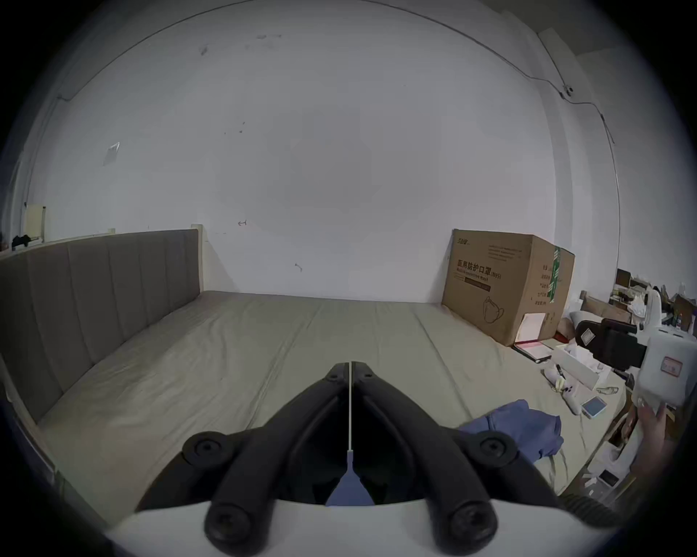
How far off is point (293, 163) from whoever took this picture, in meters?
Roughly 0.972 m

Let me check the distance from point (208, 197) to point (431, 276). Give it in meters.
Roughly 1.425 m

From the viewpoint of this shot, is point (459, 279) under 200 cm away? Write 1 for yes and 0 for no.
1

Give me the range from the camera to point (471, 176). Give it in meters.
Roughly 1.112 m

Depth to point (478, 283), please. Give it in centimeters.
Roughly 95.4 cm

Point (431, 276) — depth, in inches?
Roughly 48.8 in

